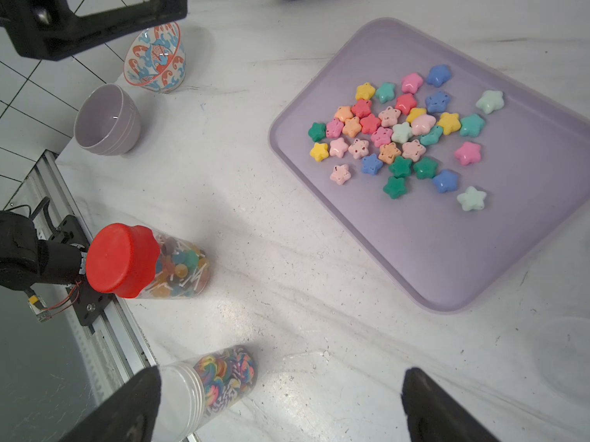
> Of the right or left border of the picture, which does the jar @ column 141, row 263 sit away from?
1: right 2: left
1
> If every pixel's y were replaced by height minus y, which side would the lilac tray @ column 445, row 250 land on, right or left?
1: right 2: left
1
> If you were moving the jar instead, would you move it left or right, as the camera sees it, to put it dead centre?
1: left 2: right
2
